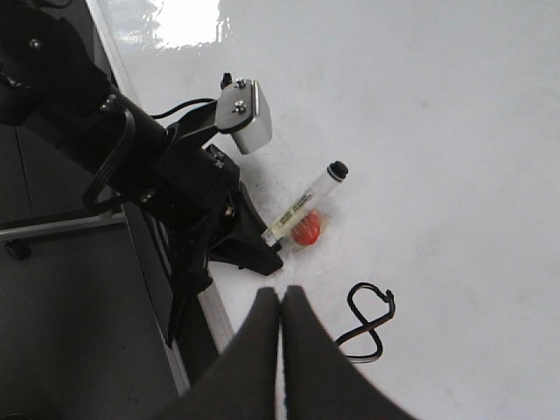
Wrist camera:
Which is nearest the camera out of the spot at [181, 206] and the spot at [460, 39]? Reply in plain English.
Of the spot at [181, 206] and the spot at [460, 39], the lower depth value goes to the spot at [181, 206].
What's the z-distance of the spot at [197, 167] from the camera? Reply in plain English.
The estimated depth of the spot at [197, 167] from the camera is 29.9 cm.
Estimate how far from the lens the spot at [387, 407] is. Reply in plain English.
From the viewpoint of this photo, the spot at [387, 407] is 6.1 cm away.
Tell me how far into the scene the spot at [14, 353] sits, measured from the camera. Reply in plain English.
From the lens, the spot at [14, 353] is about 118.8 cm away.
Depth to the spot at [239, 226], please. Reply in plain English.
The spot at [239, 226] has a depth from the camera of 32.2 cm.
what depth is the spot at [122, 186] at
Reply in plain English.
The z-distance from the camera to the spot at [122, 186] is 28.9 cm.
